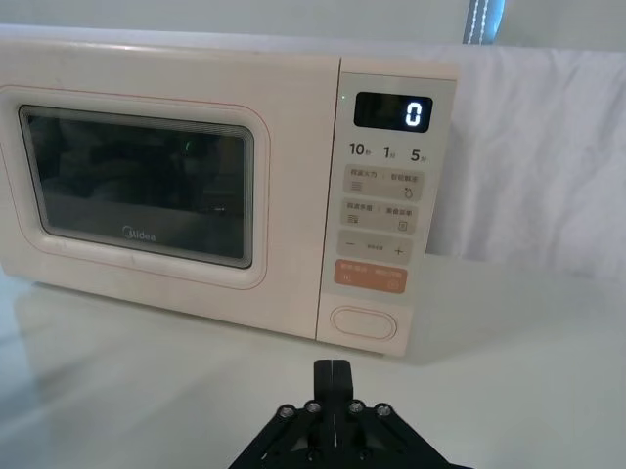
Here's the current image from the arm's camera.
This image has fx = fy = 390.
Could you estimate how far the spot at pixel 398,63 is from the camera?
26.2 cm
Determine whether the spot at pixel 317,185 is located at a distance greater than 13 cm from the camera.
yes
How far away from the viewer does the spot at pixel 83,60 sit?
29.8 cm
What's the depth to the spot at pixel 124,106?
30.8 cm
